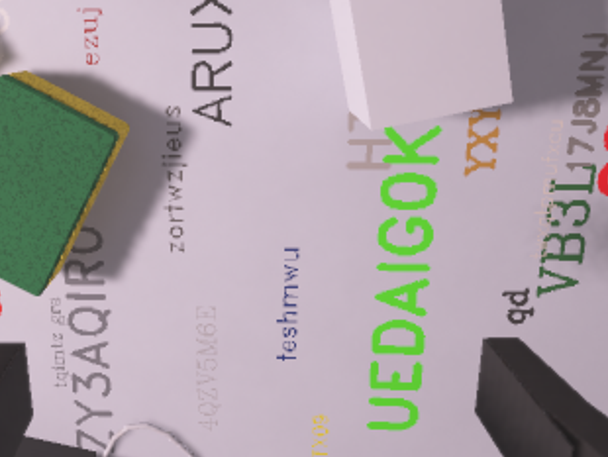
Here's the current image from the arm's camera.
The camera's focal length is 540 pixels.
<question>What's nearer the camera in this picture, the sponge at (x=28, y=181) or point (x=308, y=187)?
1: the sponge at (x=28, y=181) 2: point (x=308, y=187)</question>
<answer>1</answer>
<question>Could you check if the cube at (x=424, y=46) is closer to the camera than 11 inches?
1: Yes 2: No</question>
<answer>1</answer>
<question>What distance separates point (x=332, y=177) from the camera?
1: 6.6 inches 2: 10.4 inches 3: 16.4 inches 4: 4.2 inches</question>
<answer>2</answer>
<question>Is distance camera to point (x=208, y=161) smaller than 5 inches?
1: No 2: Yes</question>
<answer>1</answer>
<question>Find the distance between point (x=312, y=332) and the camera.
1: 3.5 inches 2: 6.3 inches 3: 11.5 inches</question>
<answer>3</answer>
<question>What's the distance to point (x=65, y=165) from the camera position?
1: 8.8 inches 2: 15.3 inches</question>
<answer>1</answer>
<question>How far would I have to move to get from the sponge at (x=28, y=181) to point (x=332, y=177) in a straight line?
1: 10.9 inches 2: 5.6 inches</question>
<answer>2</answer>
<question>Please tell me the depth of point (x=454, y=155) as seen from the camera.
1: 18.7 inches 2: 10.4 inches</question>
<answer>2</answer>
